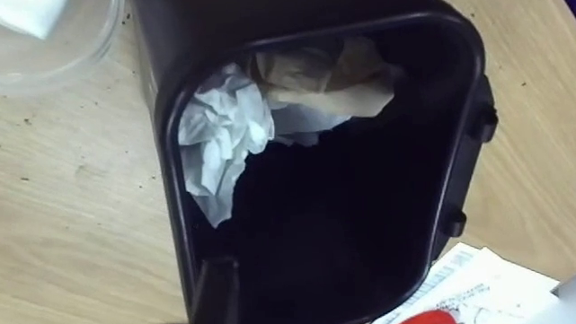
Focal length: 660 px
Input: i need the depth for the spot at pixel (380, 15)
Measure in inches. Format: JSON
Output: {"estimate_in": 9.0}
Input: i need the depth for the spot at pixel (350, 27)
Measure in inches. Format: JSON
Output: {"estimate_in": 8.8}
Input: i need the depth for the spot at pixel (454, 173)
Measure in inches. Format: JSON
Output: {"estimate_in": 11.9}
